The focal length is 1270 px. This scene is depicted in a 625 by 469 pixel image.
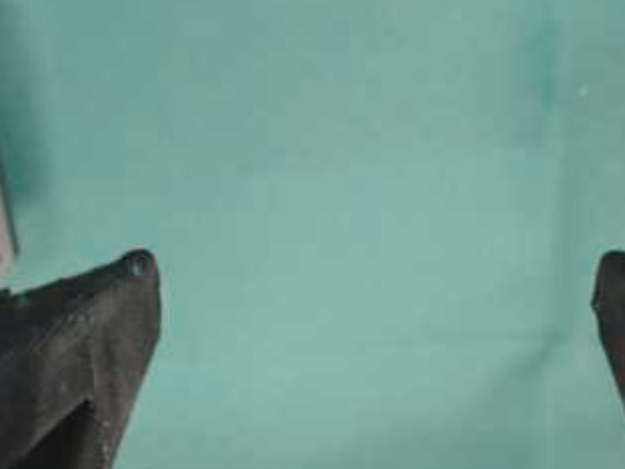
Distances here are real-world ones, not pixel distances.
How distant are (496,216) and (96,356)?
302 millimetres

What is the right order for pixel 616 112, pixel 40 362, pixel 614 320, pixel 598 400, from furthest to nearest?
pixel 598 400, pixel 616 112, pixel 614 320, pixel 40 362

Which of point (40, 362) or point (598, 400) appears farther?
point (598, 400)

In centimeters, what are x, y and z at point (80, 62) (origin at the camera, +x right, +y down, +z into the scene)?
(-7.3, -5.5, 40.7)

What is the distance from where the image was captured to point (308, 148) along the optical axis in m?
0.421

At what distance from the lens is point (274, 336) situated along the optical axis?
46.0 centimetres

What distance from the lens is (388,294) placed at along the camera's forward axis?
1.475ft

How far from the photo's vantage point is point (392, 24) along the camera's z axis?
0.398 metres

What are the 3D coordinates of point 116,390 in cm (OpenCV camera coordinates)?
(-2.3, 1.9, 15.3)

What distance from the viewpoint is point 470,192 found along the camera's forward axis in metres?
0.428

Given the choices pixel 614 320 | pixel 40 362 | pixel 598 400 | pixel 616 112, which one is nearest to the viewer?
pixel 40 362

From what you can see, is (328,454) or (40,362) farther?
(328,454)

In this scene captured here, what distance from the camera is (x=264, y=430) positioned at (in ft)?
1.579

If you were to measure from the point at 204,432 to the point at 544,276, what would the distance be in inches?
5.56

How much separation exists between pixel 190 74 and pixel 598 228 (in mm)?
148

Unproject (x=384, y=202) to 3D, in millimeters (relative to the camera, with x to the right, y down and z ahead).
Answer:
(24, -11, 430)

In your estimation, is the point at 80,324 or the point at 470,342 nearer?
the point at 80,324

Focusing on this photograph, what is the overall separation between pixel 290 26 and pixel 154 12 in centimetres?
4.2

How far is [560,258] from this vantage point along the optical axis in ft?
1.447

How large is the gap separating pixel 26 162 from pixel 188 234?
59 mm

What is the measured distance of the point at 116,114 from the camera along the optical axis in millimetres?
416

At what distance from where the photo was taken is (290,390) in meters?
0.471

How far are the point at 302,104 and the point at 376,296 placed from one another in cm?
7.9
